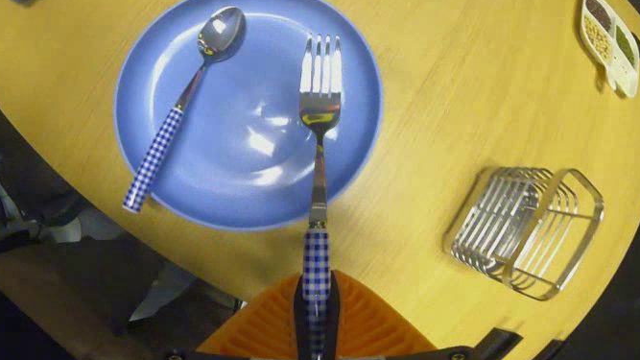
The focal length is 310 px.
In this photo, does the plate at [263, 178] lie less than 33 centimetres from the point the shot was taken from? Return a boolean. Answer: True
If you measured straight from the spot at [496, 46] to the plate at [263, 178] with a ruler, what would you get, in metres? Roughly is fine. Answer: The distance separating the spot at [496, 46] and the plate at [263, 178] is roughly 0.27 metres.
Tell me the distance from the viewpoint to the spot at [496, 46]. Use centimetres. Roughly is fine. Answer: The camera sees the spot at [496, 46] at a depth of 25 centimetres.
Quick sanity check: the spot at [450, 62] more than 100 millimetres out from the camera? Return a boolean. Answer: True
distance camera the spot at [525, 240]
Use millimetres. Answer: The spot at [525, 240] appears at a camera distance of 168 millimetres.
